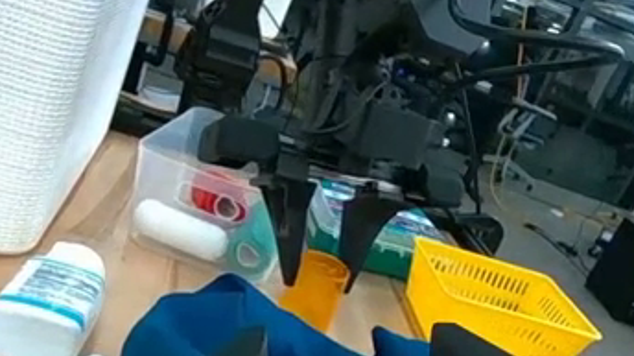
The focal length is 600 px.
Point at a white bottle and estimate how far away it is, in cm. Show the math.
Location: (43, 312)
Edges: (8, 286), (90, 327)
Size in the image = √((90 - 8)² + (327 - 286)²) = 92 px
Physical size ≈ 4.9 cm
Depth = focal length × physical size / size in the image = 600 × 4.9 / 92 = 32.0 cm
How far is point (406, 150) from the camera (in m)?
0.374
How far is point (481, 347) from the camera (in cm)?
9.3
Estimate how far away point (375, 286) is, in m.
0.580
